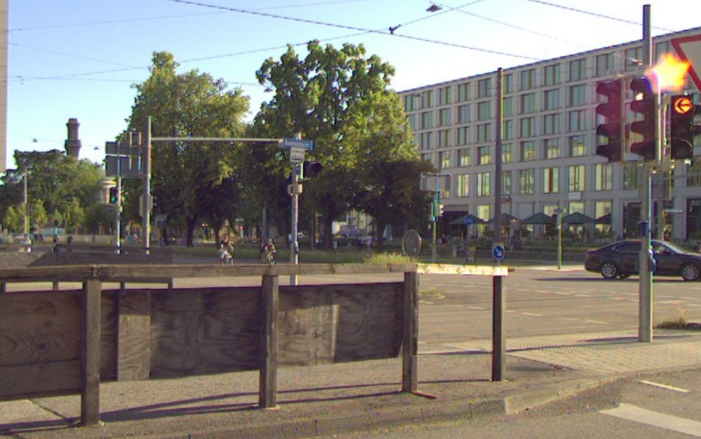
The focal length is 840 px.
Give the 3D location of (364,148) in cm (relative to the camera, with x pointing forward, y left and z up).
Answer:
(5907, -78, 470)

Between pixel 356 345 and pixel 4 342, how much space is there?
292cm

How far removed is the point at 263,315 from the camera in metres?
6.44

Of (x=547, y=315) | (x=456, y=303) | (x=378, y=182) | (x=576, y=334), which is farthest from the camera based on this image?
(x=378, y=182)

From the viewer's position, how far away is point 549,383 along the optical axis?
7991mm

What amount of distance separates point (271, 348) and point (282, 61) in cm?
6021

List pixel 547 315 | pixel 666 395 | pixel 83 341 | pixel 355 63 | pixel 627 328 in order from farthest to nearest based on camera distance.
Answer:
pixel 355 63, pixel 547 315, pixel 627 328, pixel 666 395, pixel 83 341

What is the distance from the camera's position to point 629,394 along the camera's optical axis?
317 inches

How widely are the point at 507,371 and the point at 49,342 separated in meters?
4.74

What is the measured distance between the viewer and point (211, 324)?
6.25 metres

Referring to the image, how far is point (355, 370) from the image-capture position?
8.07 m

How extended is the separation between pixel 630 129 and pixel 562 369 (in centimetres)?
470

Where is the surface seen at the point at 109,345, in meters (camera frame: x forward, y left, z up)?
(5.72, 1.69, -0.84)

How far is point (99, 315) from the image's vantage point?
5.67 m

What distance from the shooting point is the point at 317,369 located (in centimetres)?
823

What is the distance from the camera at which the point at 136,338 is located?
5815 millimetres

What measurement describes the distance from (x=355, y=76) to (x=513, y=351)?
2302 inches

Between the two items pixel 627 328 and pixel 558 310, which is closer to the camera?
pixel 627 328

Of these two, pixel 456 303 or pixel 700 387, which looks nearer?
pixel 700 387

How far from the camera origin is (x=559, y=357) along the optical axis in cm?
982

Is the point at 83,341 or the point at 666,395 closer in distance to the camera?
the point at 83,341

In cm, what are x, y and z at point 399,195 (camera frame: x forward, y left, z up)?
(5972, -327, 156)

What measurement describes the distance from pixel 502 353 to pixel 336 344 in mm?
3597
